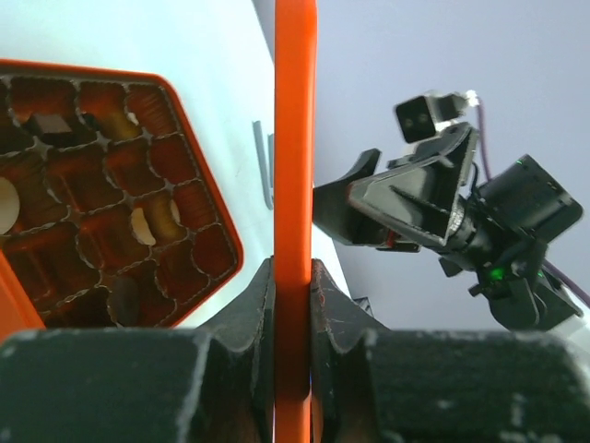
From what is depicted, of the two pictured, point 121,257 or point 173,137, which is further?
point 173,137

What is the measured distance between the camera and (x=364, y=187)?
0.786 ft

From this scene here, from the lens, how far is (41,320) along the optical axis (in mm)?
177

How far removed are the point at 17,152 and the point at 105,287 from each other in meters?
0.090

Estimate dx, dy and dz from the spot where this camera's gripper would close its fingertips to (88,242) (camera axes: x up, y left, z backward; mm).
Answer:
(6, 136, -86)

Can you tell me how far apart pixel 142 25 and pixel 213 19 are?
0.178 metres

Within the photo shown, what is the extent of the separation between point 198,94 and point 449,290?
594 mm

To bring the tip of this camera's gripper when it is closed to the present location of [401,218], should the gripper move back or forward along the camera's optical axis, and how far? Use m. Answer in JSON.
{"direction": "forward", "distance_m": 0.103}

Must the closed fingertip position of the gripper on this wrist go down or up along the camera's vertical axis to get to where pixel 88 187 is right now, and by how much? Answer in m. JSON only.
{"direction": "up", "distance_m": 0.043}

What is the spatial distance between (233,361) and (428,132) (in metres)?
0.338

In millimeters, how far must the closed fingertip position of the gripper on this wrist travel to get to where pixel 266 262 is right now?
16

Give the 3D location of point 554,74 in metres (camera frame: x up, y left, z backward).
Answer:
(0.250, -0.428, -0.595)

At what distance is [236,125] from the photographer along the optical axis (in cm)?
50.9

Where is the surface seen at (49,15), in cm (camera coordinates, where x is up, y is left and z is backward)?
(17.1, 20.4, -29.3)

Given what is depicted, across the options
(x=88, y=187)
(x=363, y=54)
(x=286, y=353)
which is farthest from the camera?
(x=363, y=54)

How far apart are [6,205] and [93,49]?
0.186 m

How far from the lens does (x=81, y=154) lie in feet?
0.786

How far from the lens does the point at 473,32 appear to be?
2.042 feet

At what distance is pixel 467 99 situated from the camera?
340 mm

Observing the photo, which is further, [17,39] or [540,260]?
[540,260]

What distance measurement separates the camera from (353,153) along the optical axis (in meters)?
0.736

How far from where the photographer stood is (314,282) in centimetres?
11.3

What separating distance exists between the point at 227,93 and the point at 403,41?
367 mm

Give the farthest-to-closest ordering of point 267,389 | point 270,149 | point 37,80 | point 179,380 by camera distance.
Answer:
point 270,149
point 37,80
point 267,389
point 179,380

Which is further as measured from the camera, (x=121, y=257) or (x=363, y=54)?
(x=363, y=54)

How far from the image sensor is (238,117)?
521mm

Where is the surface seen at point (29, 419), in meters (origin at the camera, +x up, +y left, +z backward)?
(-0.016, 0.023, -0.030)
